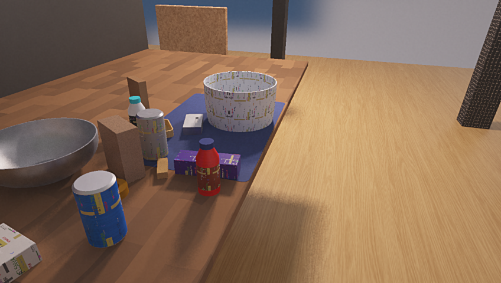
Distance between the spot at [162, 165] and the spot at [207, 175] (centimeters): 15.6
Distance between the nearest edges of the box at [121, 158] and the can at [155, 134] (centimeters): 3.4
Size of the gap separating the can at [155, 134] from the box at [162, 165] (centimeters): 1.4
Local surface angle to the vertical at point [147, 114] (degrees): 90
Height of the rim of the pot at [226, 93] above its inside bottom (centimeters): 12.7
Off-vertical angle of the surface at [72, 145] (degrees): 53
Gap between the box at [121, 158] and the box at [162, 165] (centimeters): 2.7
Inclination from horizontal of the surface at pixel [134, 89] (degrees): 90
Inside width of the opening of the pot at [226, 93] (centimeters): 22.8
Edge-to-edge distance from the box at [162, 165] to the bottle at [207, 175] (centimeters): 8.4
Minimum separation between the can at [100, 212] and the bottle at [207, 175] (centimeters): 16.1
